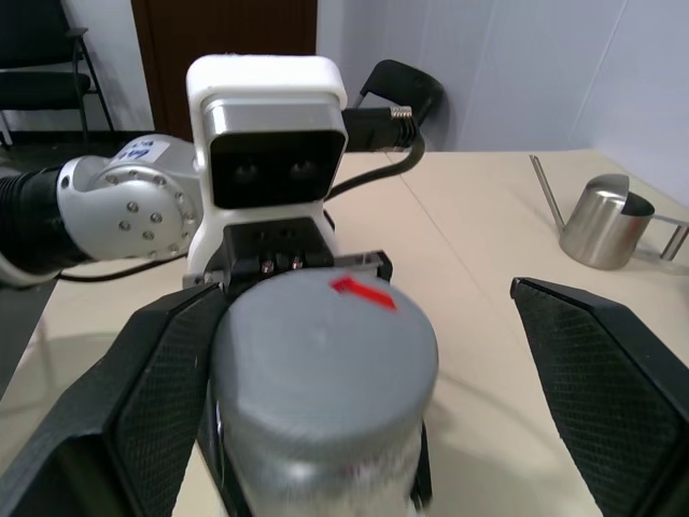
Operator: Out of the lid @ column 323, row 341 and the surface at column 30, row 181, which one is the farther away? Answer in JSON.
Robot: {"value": "surface at column 30, row 181"}
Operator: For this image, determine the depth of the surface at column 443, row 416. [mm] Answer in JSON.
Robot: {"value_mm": 302}
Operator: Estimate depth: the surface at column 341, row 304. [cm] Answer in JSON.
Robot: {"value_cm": 9.9}
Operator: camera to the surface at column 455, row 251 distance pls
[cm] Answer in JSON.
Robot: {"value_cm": 46.9}
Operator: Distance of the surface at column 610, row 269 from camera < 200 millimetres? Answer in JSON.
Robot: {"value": false}
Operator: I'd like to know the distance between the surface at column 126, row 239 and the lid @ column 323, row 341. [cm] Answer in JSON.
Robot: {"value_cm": 17.7}
